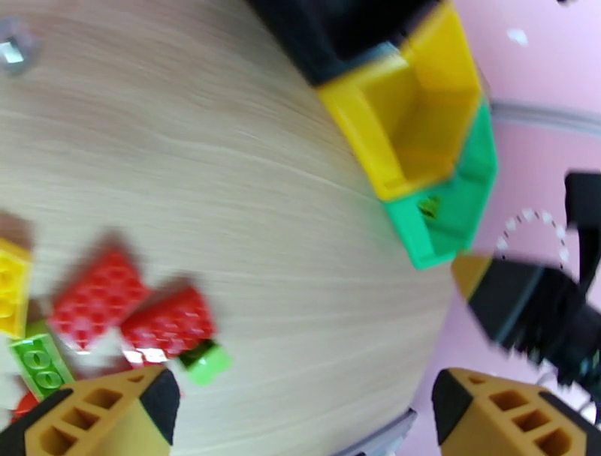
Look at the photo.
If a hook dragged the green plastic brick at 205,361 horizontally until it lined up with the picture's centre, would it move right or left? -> right
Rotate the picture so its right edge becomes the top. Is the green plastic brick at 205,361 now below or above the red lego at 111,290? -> above
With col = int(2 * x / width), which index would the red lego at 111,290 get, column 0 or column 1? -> column 0
